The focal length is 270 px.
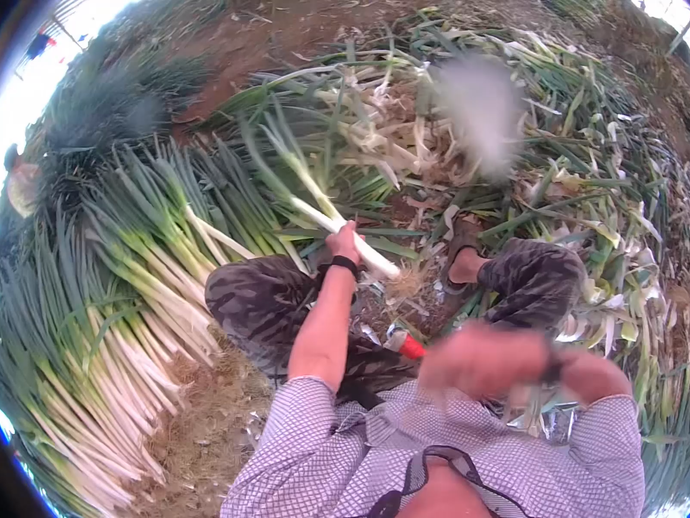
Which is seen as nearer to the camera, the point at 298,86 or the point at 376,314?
the point at 376,314

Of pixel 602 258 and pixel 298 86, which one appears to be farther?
pixel 298 86

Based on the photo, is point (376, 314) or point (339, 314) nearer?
point (339, 314)

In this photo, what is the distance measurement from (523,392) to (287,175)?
0.856 meters

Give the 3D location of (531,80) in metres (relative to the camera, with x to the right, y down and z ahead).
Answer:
(0.824, -0.826, 0.775)

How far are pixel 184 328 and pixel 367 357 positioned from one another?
52.2cm

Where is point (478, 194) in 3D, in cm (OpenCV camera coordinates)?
(44.8, -22.2, 79.8)

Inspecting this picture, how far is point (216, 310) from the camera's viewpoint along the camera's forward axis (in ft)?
1.357

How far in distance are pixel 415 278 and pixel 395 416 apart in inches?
21.81

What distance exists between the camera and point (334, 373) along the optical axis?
0.360 meters

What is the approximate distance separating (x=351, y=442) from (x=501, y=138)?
3.267ft

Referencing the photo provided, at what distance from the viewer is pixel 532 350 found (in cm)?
21.5

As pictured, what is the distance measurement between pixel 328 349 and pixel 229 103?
1.173 meters

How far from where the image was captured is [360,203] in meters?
0.884

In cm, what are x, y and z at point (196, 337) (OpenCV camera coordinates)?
(-41.6, 21.4, 63.2)

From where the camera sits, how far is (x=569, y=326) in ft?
1.425

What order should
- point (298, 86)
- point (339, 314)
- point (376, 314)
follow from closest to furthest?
point (339, 314)
point (376, 314)
point (298, 86)

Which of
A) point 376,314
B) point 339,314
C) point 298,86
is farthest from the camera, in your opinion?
point 298,86

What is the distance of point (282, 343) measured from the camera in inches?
16.94

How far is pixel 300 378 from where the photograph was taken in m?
0.319

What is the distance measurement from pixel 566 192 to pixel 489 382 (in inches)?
29.05

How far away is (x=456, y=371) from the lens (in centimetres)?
23.9

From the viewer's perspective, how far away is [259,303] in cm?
43.6
